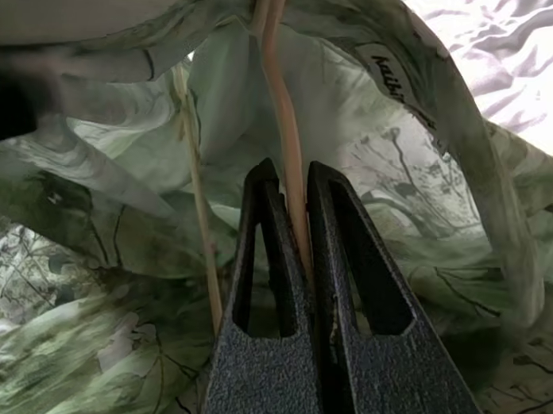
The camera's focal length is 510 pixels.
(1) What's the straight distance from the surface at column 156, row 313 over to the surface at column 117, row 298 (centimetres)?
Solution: 3.9 cm.
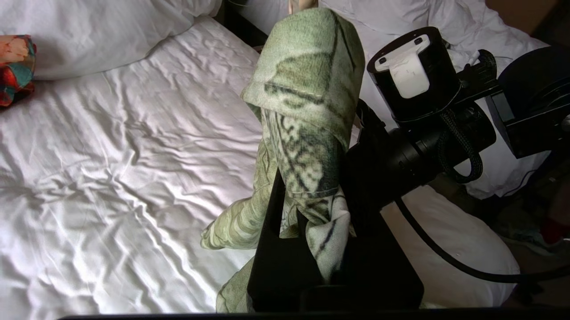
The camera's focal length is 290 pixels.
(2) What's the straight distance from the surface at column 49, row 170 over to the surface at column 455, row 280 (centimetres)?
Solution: 78.8 cm.
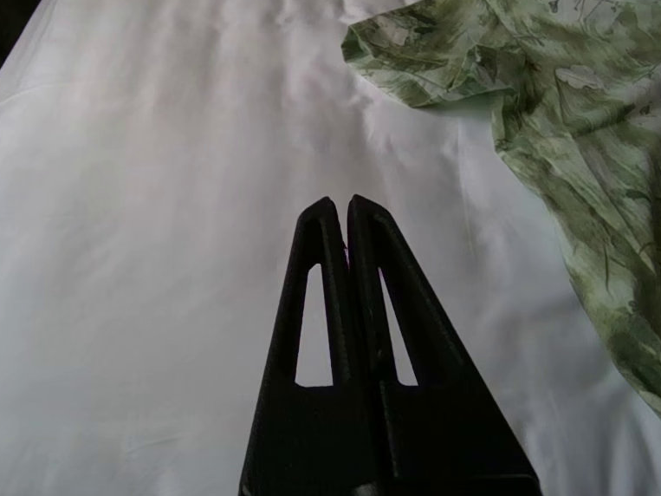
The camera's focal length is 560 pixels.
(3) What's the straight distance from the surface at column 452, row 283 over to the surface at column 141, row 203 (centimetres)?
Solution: 21.3 cm.
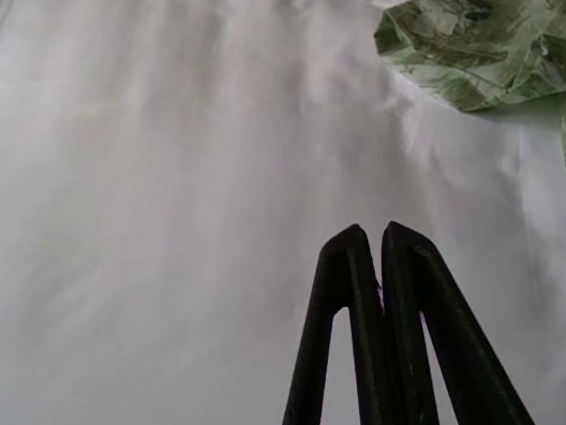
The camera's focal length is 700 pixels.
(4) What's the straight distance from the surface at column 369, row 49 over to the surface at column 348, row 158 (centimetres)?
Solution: 13.0 cm.
